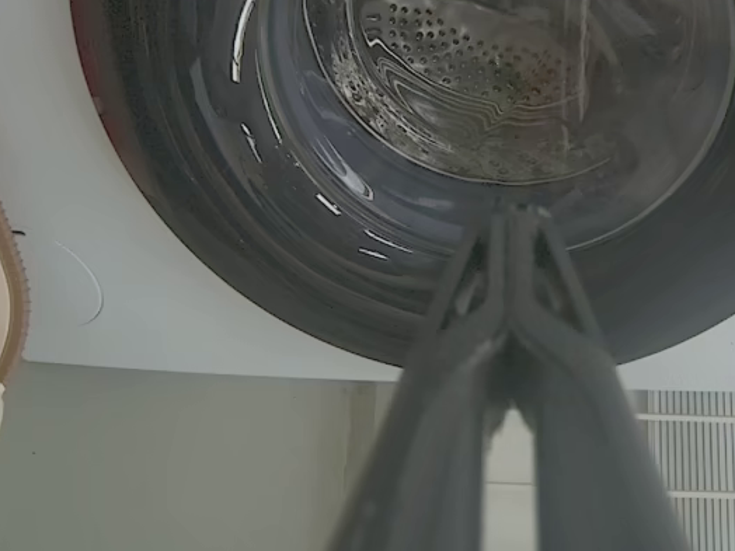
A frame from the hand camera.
Which sits in front relative to the camera, point <197, 62> or point <162, 403>?
Answer: point <197, 62>
Would you say point <101, 261> lies more than 0.9 m from where the camera is? Return a boolean.
Answer: False
If I'm looking through this camera, how far away is point <190, 536> (m)? No need to be exact.
Answer: 1.13
Depth to point <577, 60>, please. Use m. No need to be exact.
Answer: 0.45
What's the distance between point <199, 344> and point <275, 404> (m)? No need to be exact.
Answer: 0.72
In this picture, how far from the camera is point <199, 344> (m)? No need to be exact.
Answer: 0.67
